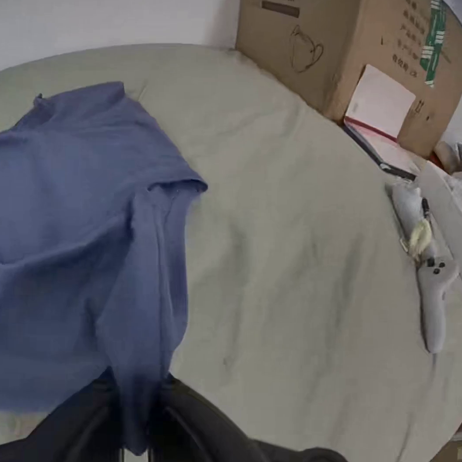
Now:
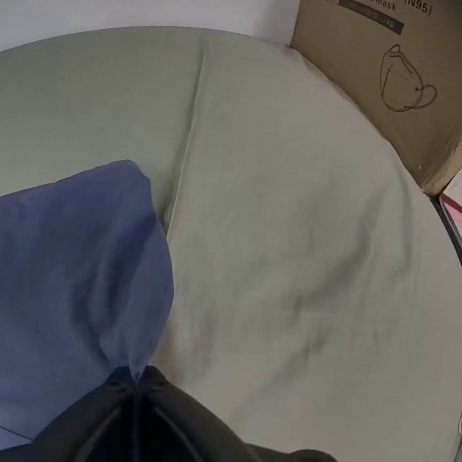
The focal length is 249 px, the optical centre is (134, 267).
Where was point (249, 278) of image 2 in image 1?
[166, 134]
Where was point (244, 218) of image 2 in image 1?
[165, 119]
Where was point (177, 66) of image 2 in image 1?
[139, 69]
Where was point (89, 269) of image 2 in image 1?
[92, 135]
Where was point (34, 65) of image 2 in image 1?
[44, 74]
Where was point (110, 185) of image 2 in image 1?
[100, 111]
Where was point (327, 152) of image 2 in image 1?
[228, 97]
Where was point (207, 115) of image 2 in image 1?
[152, 89]
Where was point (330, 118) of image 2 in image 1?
[240, 84]
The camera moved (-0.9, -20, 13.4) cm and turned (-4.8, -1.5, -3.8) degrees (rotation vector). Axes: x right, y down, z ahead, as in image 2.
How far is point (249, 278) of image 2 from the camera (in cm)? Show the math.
In image 1: (166, 134)
Lens distortion: too large to triangulate
Depth ≈ 14.3 cm
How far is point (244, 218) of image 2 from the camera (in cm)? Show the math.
In image 1: (165, 119)
Lens distortion: too large to triangulate
Depth ≈ 16.2 cm
